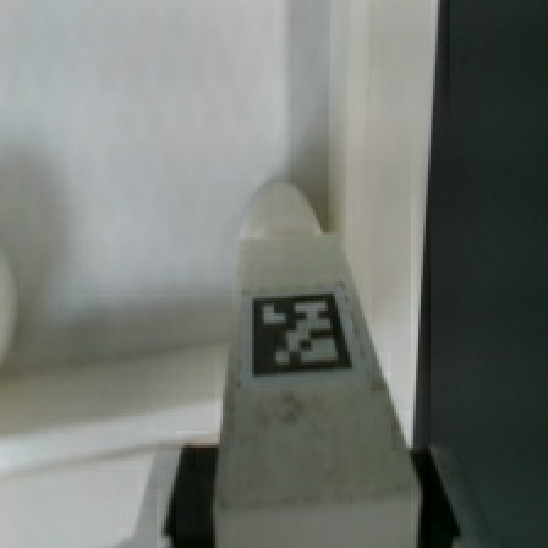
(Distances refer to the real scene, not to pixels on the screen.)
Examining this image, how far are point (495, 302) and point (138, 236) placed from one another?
0.486ft

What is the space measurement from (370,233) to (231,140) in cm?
5.3

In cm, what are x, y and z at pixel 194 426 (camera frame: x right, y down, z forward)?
(-2.9, 3.0, 13.3)

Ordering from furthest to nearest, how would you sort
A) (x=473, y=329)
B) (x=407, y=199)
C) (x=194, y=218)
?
(x=473, y=329) > (x=194, y=218) > (x=407, y=199)

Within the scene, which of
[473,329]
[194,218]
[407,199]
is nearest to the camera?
[407,199]

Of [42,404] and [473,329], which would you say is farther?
[473,329]

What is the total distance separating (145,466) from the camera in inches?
5.27

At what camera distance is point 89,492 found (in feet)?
0.438

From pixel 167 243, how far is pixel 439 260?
10.9 centimetres

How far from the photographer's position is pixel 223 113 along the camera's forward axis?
13.9 cm

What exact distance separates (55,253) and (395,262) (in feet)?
0.397

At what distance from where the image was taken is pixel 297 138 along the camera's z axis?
14.2cm

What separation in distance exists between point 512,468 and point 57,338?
8.02 inches

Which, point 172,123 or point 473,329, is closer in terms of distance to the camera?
point 172,123

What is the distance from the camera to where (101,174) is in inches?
5.44

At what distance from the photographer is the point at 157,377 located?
0.142m

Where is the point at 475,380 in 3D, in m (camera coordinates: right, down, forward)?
(0.088, 0.028, 0.174)

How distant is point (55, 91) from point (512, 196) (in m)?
0.175

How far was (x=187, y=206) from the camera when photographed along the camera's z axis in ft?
0.470

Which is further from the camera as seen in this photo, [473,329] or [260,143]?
[473,329]

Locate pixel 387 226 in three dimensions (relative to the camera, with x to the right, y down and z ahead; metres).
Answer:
(0.035, -0.008, 0.125)

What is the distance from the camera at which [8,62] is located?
12.8 cm

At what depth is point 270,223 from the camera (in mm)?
125
